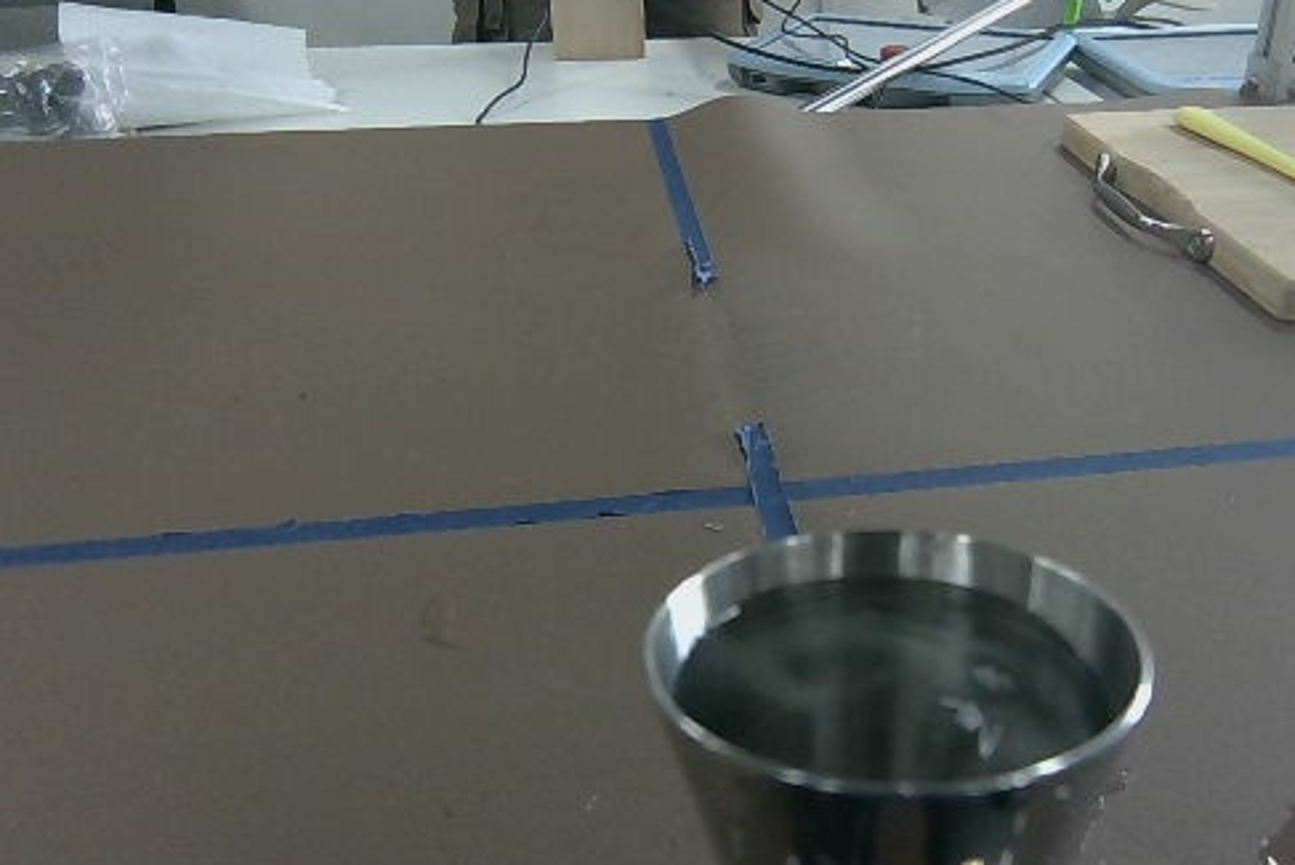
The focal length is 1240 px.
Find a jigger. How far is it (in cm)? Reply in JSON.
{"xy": [902, 711], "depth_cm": 19.4}
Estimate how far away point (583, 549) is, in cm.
33.9
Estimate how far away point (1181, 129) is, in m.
0.644
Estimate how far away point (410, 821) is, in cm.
25.4
